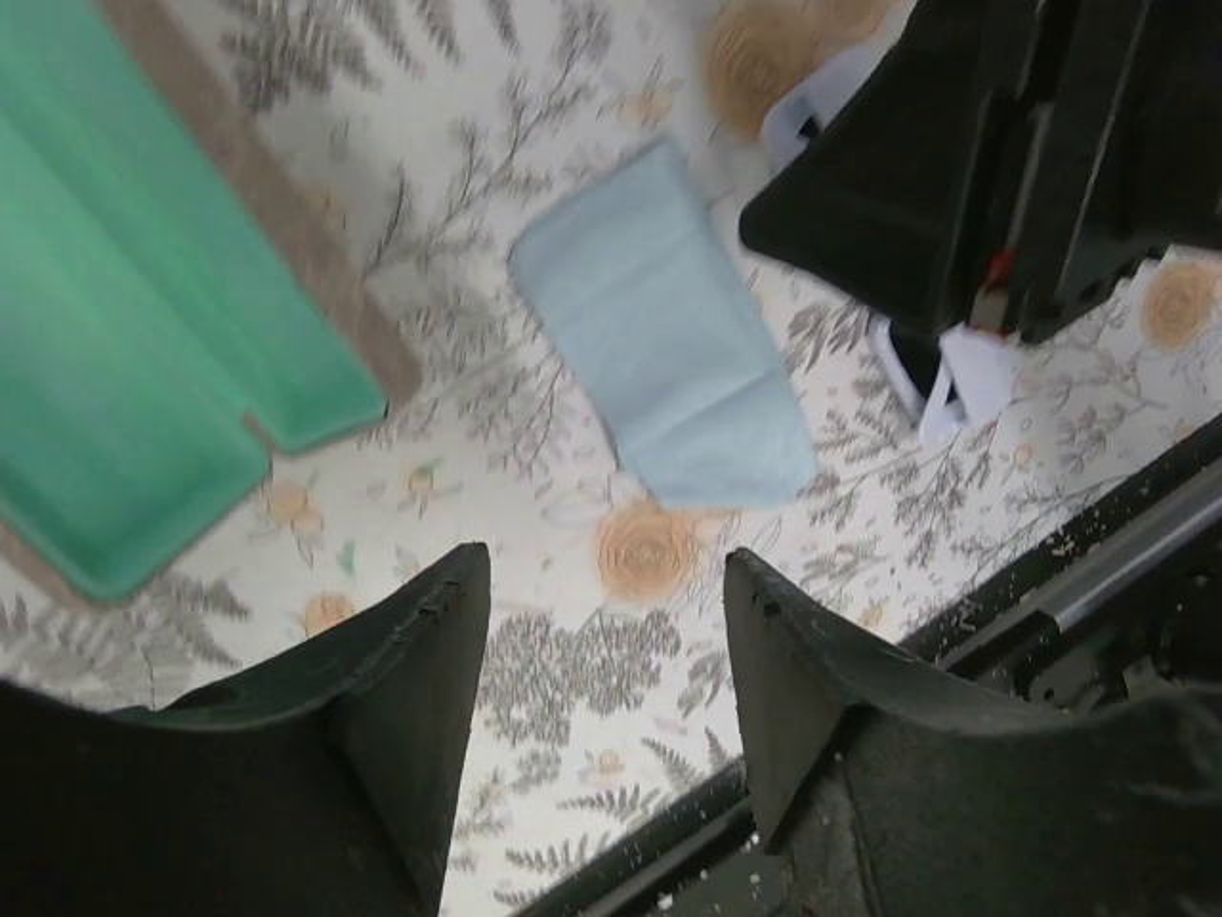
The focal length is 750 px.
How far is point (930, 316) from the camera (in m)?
0.17
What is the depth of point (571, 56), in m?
0.23
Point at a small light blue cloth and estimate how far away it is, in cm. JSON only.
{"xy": [634, 287], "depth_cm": 25.6}
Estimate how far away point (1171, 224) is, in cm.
14.0
